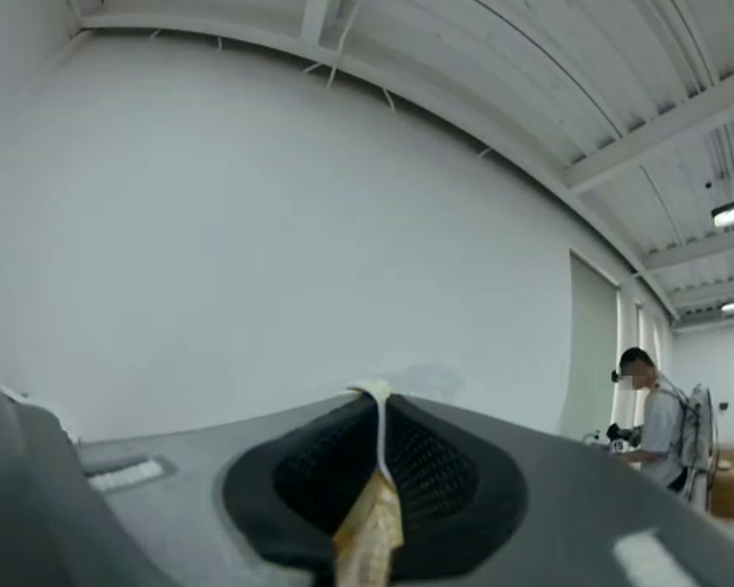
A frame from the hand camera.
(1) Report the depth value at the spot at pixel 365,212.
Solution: Roughly 1043 millimetres
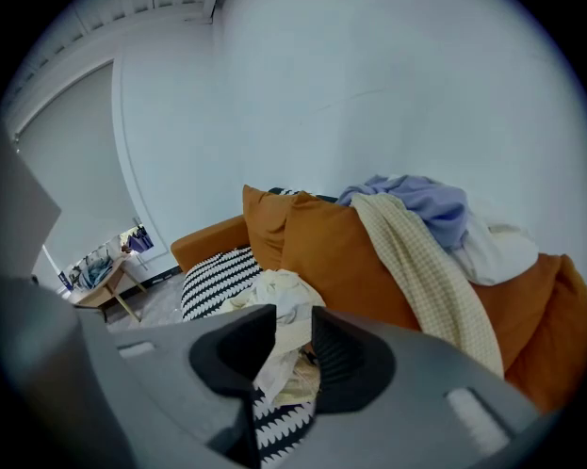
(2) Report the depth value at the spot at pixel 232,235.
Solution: Roughly 781 millimetres
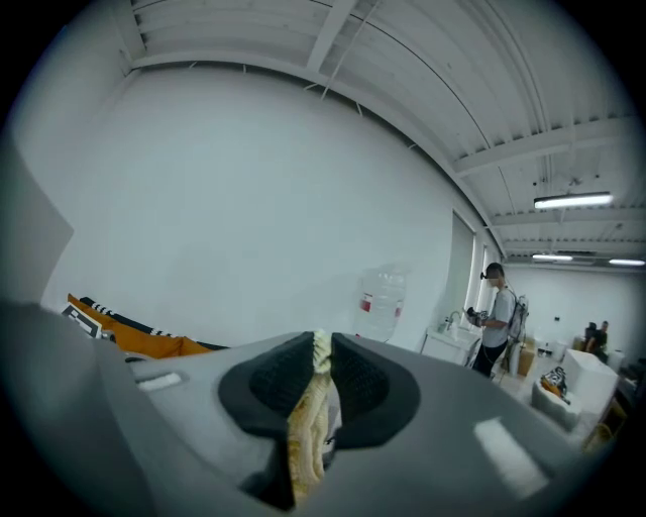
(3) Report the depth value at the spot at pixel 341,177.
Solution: Roughly 1033 millimetres
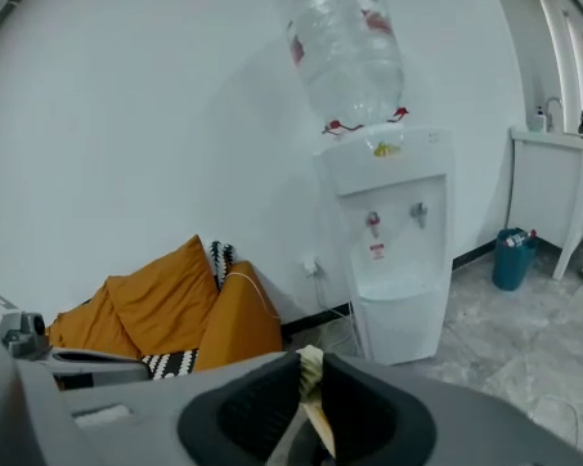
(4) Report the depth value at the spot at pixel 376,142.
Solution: Roughly 340 millimetres
